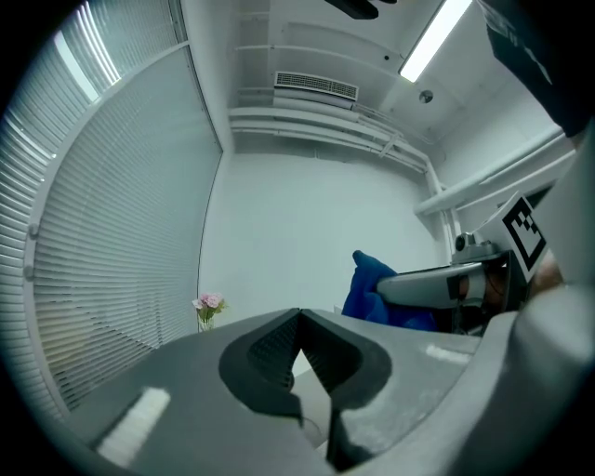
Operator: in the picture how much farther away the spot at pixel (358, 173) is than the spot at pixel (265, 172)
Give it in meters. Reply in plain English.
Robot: About 0.24 m.
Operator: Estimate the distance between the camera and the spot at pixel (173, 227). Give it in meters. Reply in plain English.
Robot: 0.73 m or so.
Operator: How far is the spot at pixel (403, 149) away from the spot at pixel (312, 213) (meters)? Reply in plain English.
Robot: Somewhere around 1.60 m.
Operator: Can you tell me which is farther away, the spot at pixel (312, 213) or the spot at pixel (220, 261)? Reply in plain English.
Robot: The spot at pixel (312, 213) is deeper.
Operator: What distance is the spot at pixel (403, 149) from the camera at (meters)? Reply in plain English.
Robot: Approximately 1.47 m.
